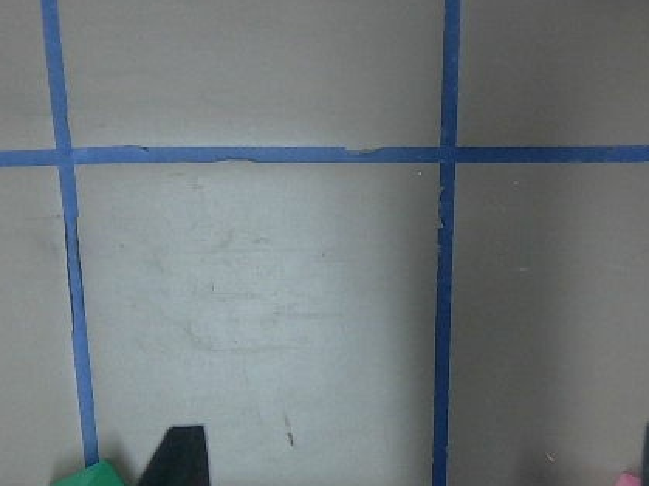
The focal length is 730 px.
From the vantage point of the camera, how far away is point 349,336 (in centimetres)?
47.5

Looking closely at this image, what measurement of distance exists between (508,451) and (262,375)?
0.175 metres

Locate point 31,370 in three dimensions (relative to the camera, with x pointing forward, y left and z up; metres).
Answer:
(0.494, 0.195, -0.085)

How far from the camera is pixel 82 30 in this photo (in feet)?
1.468

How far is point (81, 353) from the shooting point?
48.9 centimetres

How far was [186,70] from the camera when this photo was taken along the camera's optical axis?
448mm

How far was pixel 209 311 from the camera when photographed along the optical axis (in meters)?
0.478

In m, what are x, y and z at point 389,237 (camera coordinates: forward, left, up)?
(0.461, -0.042, 0.003)

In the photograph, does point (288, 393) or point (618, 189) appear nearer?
point (618, 189)

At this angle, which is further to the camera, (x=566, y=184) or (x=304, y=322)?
(x=304, y=322)

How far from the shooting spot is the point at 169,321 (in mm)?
481

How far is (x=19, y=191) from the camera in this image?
0.470 m

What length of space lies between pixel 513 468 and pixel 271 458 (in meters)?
0.166

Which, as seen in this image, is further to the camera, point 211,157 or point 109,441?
point 109,441

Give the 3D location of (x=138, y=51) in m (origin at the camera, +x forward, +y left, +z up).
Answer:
(0.448, 0.111, 0.115)

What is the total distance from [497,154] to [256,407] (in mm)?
231

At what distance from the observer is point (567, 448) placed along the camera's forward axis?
48.1 centimetres

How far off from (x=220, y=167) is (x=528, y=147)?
0.629ft

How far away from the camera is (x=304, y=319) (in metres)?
0.475

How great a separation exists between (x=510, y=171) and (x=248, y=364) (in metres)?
0.212

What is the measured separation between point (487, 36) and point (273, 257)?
190 millimetres
